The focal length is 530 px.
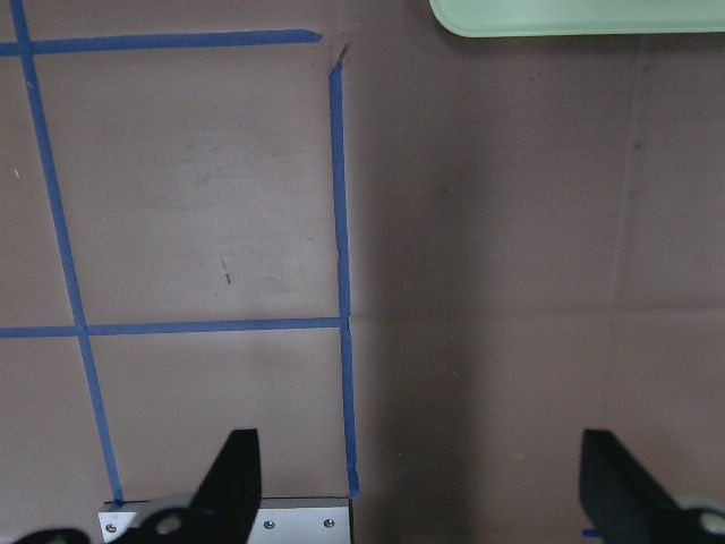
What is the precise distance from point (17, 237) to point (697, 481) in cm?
68.5

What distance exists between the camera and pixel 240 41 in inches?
16.14

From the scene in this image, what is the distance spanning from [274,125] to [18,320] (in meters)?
0.29

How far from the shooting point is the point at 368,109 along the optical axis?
0.43 meters

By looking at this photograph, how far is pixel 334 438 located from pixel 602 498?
0.42 m

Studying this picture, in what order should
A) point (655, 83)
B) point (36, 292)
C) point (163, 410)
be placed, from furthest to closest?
point (163, 410) → point (36, 292) → point (655, 83)

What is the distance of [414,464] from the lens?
527 millimetres

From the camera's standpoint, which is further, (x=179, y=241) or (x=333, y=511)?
(x=333, y=511)

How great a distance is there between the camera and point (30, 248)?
458 mm

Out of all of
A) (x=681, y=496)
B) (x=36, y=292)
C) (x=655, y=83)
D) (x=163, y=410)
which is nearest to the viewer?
(x=655, y=83)

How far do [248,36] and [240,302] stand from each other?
22.0cm

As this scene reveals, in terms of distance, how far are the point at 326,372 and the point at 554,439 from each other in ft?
0.77

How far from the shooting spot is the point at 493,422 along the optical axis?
514 mm

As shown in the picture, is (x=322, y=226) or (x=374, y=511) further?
(x=374, y=511)

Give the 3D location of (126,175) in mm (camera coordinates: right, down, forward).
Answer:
(-204, -80, 439)

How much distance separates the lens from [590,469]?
12.6cm

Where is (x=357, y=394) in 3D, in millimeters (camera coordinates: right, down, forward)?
(-14, 118, 503)

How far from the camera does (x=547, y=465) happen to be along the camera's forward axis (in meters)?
0.53

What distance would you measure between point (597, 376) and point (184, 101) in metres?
0.44

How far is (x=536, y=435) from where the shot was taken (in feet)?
1.70

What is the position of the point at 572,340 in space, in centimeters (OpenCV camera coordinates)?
(18.5, 6.4, 48.9)

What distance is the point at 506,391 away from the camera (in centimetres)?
50.4
